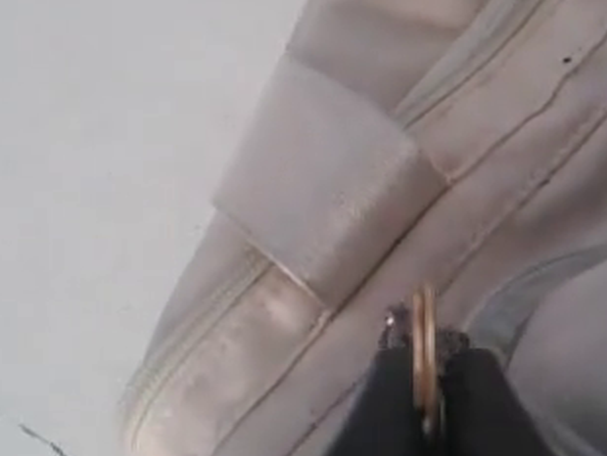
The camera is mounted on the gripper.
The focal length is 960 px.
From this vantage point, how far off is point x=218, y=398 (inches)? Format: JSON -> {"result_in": 7.8}
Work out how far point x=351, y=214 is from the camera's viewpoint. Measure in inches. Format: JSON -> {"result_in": 7.8}
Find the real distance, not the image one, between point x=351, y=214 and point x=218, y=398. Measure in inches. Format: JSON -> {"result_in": 1.8}
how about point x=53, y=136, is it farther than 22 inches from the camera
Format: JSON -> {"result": false}
